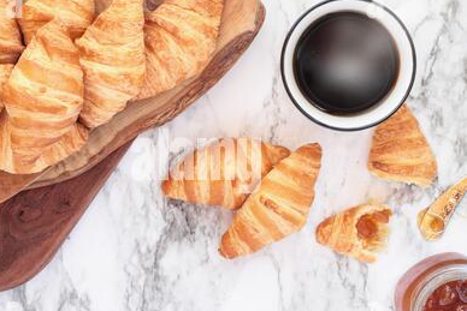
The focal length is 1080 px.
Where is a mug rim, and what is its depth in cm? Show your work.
Location: (401, 27)
Edge pixels: (281, 67), (415, 58)
Apparent size = √((415 − 281)² + (67 − 58)²) = 134 px
Real size ≈ 8.6 cm
Distance from the camera = focal length × real size ÷ apparent size = 1080 × 8.6 ÷ 134 = 69.3 cm
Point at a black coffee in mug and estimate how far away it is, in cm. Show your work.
Location: (346, 63)
Edge pixels: (296, 79), (396, 46)
Apparent size = √((396 − 296)² + (79 − 46)²) = 105 px
Real size ≈ 6.8 cm
Distance from the camera = focal length × real size ÷ apparent size = 1080 × 6.8 ÷ 105 = 69.9 cm
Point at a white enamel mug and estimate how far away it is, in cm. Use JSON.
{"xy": [392, 94], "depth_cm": 69.0}
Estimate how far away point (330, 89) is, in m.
0.70
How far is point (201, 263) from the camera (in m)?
0.76
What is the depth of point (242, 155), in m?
0.72
